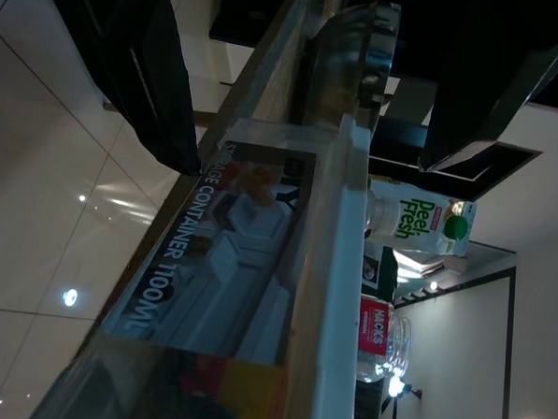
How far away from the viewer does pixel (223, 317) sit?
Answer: 3.4 in.
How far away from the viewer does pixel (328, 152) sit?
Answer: 5.3 in.
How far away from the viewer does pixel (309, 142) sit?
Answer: 5.4 in.
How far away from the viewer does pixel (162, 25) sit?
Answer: 2.9 in.
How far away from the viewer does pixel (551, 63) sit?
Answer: 2.5 in.
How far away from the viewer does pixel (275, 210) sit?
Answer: 4.3 in.
